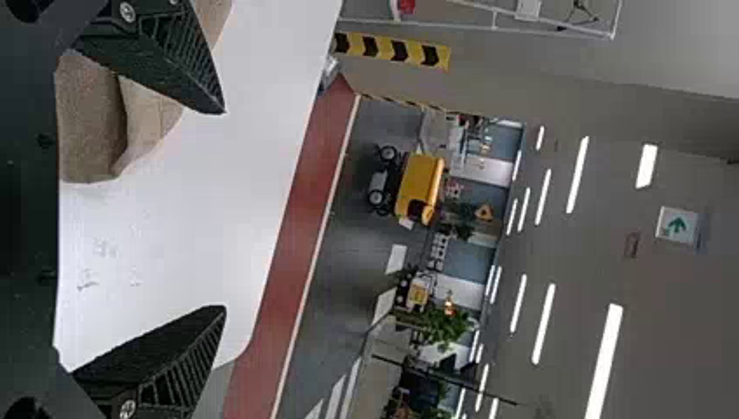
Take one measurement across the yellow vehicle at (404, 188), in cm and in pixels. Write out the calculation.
True span ≈ 70.7 cm
Edges: (398, 216), (413, 155)
Span in the image = √((413 - 398)² + (216 - 155)²) = 63 px
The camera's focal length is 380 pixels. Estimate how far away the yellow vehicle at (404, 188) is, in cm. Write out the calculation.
Distance from the camera = focal length · true span / span in the image = 380 · 70.7 / 63 = 426.4 cm
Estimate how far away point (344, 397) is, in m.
5.50
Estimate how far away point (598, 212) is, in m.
4.79
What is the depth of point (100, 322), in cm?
33.4
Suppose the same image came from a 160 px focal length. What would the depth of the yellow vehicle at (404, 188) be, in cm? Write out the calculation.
Distance from the camera = focal length · true span / span in the image = 160 · 70.7 / 63 = 179.6 cm
